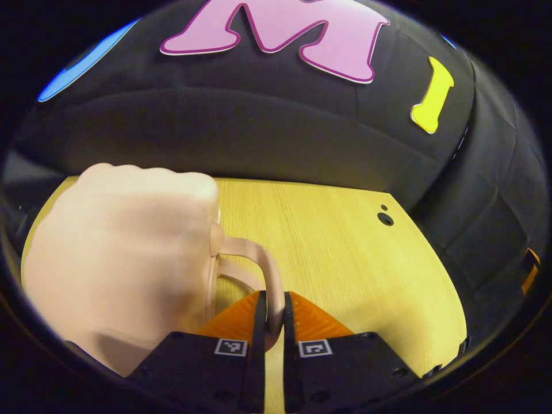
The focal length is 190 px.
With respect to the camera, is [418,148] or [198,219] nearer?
[198,219]

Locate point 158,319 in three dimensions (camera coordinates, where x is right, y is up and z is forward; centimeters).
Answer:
(-8.6, -9.1, 9.0)

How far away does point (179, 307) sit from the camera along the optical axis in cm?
10.8

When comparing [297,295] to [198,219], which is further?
[198,219]

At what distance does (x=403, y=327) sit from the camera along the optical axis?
0.223 m

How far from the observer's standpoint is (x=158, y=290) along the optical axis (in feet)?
0.348

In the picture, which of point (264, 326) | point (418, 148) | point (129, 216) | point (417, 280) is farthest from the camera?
point (418, 148)

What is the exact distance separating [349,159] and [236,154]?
272 mm

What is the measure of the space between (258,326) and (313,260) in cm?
26.3

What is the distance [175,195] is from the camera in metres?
0.168

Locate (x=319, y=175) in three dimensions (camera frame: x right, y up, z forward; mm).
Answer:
(112, 93, 471)

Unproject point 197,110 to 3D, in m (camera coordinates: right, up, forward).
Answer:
(-0.136, 0.190, 0.260)

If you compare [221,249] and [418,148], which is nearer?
[221,249]

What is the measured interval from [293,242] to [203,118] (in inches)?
12.32

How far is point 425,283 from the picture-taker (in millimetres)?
318

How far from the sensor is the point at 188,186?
0.602 feet

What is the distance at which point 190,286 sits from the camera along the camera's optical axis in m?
0.126

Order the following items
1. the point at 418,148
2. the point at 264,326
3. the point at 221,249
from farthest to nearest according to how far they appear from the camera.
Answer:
the point at 418,148, the point at 221,249, the point at 264,326

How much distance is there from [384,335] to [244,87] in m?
0.543

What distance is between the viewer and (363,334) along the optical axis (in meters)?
0.060

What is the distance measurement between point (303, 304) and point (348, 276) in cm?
24.2

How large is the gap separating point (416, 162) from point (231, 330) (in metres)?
0.649

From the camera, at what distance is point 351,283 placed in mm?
300
